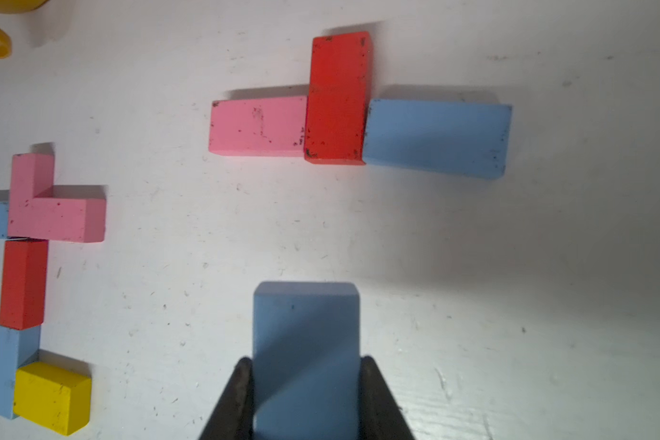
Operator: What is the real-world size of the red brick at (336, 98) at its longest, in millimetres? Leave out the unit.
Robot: 61
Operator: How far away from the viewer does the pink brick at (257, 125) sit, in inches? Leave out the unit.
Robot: 6.9
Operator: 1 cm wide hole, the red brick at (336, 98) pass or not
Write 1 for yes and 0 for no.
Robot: 0
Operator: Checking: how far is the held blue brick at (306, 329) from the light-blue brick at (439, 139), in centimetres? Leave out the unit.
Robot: 9.8
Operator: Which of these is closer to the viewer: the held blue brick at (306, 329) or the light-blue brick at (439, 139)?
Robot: held blue brick
